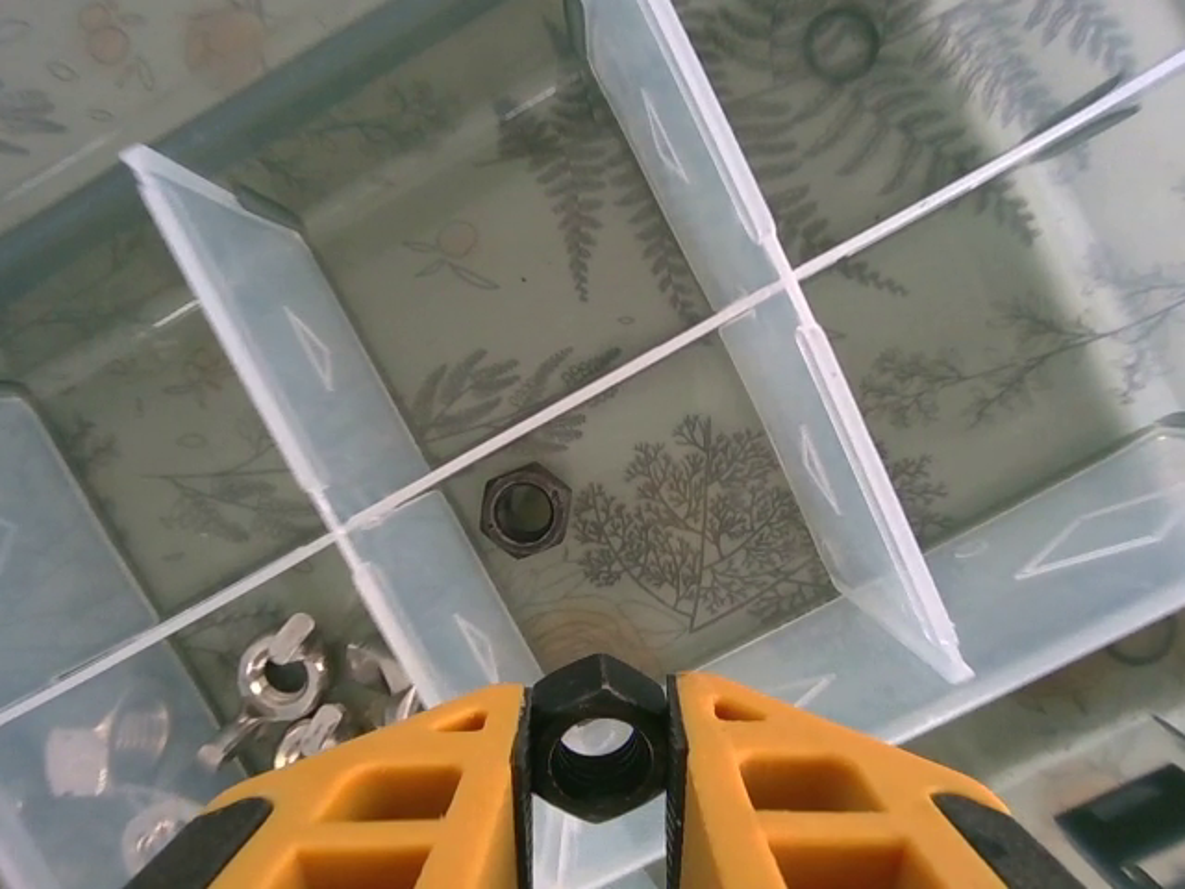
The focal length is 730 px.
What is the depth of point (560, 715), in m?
0.093
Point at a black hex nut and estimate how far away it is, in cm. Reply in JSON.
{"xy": [595, 760], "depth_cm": 9.7}
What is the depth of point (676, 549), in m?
0.162
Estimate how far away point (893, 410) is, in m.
0.158
